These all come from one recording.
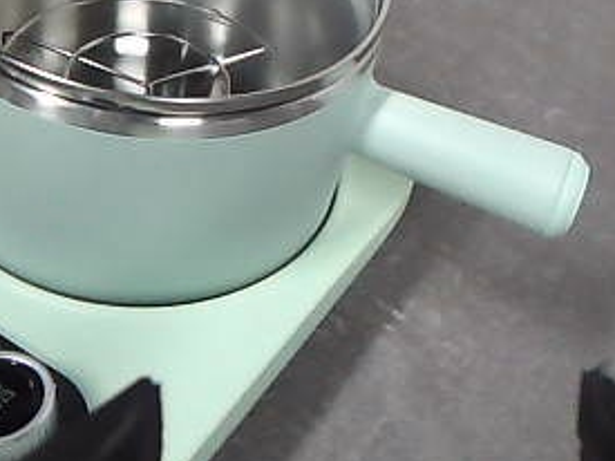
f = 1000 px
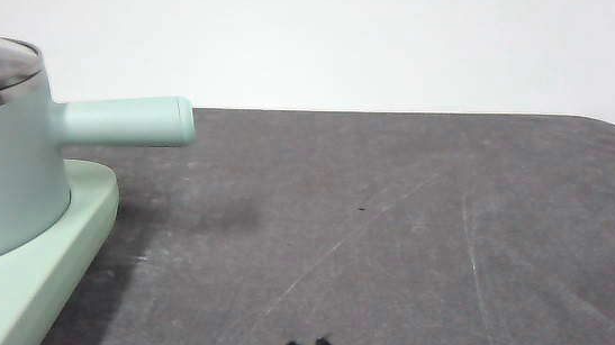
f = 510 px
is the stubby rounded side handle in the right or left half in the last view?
left
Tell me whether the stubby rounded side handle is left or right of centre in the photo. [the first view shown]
right
